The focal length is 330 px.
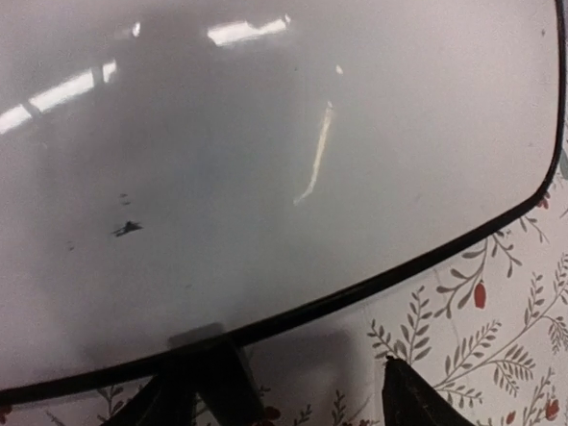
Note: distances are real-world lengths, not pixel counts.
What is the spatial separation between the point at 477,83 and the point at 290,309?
7.5 cm

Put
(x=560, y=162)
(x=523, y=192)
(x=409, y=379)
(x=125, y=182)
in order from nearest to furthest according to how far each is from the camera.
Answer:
(x=125, y=182), (x=409, y=379), (x=523, y=192), (x=560, y=162)

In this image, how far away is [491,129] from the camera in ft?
0.263

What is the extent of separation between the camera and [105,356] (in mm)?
63

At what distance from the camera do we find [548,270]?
0.424ft

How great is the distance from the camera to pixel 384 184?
0.069m

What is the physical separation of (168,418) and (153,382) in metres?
0.011

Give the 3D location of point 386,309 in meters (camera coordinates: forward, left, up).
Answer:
(0.114, -0.038, -0.036)

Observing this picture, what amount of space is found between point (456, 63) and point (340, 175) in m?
0.041

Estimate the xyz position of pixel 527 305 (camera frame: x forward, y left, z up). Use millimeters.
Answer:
(121, -114, -44)

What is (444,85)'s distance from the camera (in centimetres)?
6.6

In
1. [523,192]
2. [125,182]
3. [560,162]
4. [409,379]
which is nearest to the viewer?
[125,182]

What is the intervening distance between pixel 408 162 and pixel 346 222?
20mm

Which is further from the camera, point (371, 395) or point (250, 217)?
point (371, 395)

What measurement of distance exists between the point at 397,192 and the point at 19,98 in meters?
0.077

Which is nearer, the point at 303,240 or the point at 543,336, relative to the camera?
the point at 303,240

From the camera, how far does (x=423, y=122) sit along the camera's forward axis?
67mm

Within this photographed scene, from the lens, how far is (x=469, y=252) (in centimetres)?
12.6

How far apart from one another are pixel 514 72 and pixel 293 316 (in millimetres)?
96

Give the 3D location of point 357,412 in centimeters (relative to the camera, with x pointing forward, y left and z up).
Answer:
(9.9, -2.6, -7.0)

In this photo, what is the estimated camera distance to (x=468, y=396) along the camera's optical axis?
10.4 centimetres

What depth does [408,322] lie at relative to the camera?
0.113 m

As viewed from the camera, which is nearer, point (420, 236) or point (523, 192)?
point (420, 236)
